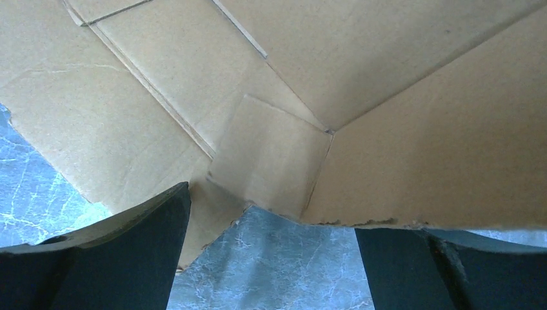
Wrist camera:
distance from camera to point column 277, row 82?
Its depth is about 0.169 m.

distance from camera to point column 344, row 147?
Its depth is about 0.147 m.

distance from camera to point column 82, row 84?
Its depth is about 0.151 m.

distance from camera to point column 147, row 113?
Its depth is about 0.156 m.

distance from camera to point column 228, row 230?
Its depth is about 0.159 m.

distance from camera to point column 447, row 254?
Its depth is about 0.066 m.

